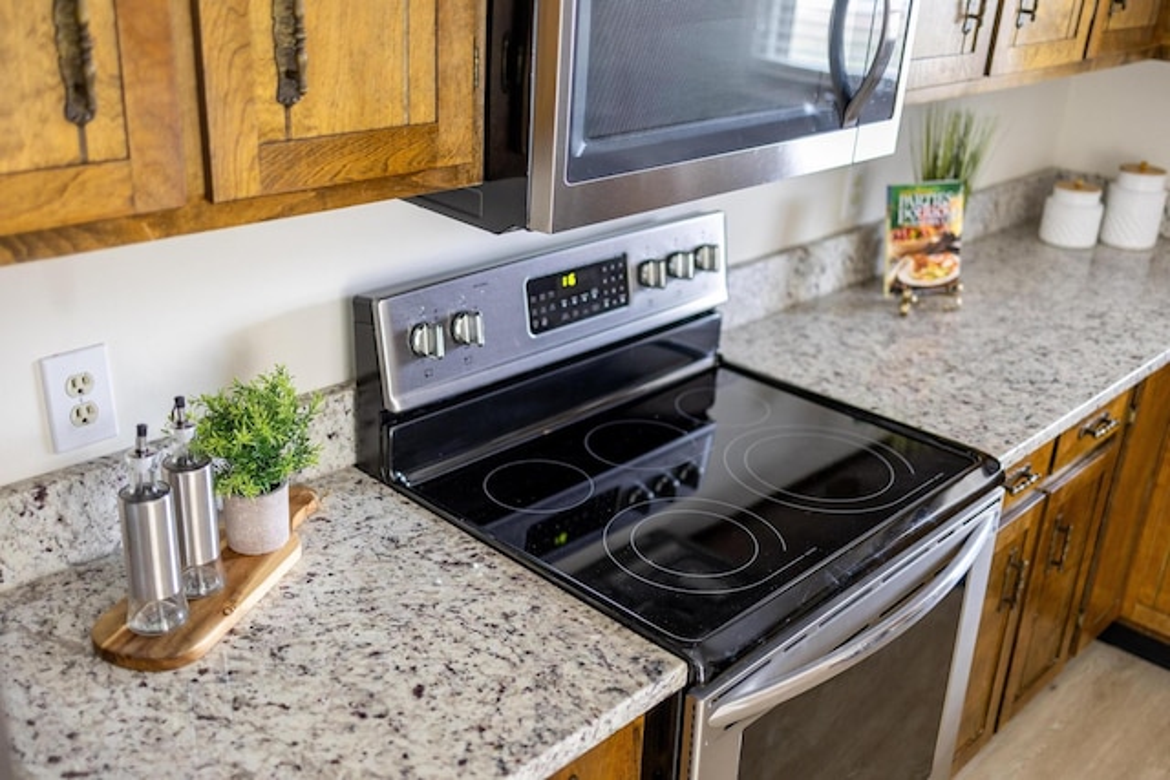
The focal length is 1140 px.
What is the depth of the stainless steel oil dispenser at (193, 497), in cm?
115.2
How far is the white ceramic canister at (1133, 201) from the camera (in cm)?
260.0
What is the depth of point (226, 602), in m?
1.159
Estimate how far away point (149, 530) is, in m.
1.088
